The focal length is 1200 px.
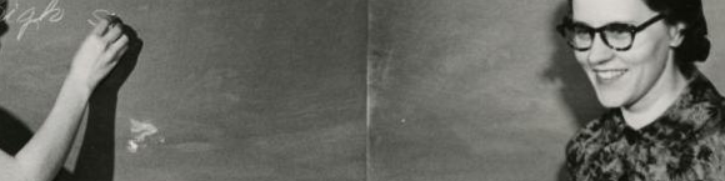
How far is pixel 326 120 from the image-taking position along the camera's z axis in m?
3.17

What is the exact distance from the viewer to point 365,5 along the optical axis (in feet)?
10.3

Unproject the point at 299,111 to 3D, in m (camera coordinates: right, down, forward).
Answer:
(-0.17, 0.06, 3.17)

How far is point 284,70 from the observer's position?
316 centimetres

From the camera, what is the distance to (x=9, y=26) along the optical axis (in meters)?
3.18

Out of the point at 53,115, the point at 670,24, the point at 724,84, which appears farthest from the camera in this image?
the point at 724,84

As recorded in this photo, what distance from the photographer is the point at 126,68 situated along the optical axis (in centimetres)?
318

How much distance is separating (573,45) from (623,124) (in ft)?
0.60

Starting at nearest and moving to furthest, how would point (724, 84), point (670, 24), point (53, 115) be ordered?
point (670, 24) → point (53, 115) → point (724, 84)

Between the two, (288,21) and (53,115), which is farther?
(288,21)

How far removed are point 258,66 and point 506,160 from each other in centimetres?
70

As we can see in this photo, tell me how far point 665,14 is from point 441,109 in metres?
1.08

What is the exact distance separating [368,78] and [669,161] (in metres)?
1.14

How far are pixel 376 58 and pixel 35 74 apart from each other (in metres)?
0.93

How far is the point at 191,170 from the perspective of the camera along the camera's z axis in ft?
10.6

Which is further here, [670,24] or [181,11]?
[181,11]

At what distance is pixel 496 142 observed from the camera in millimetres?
3179

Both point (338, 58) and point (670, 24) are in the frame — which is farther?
point (338, 58)

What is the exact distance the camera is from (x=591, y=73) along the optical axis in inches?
87.5

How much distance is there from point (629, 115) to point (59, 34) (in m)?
1.61

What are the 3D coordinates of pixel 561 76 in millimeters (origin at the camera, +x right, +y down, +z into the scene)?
(512, -36, 3150)

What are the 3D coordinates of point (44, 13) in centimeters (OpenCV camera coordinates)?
(-86, -21, 317)

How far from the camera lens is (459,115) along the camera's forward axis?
317 centimetres
